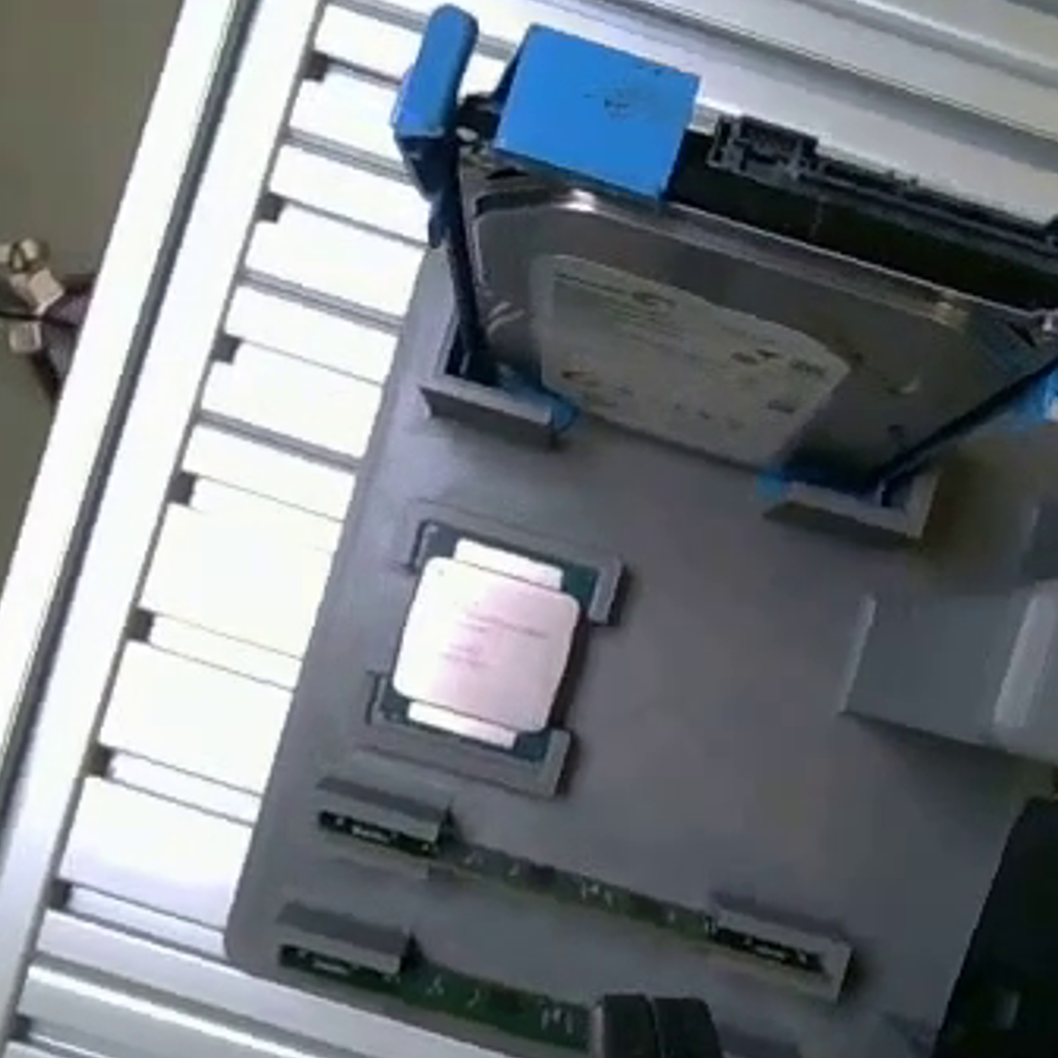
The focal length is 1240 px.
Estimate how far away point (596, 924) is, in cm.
33.9
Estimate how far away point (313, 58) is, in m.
0.34
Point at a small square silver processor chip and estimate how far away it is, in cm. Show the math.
Location: (486, 637)
Edges: (409, 624), (566, 669)
Apparent size = sqrt((566 - 409)^2 + (669 - 624)^2) = 163 px
Real size ≈ 4.2 cm
Distance from the camera = focal length * real size / apparent size = 1240 * 4.2 / 163 = 32.0 cm
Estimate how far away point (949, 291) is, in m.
0.18
